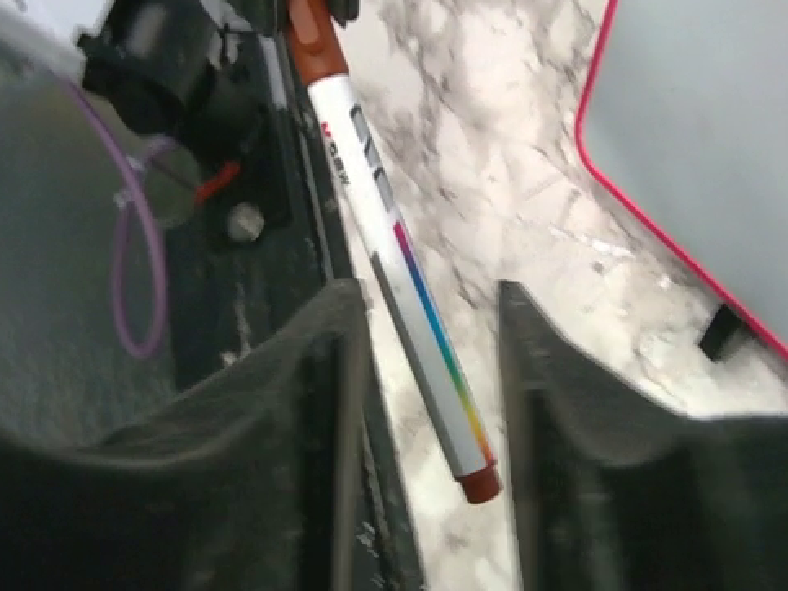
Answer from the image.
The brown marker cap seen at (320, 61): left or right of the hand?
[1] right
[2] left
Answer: 2
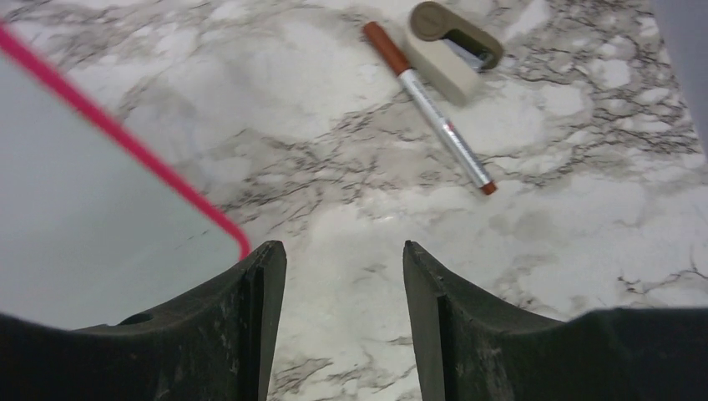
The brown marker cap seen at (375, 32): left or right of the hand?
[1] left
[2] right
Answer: 2
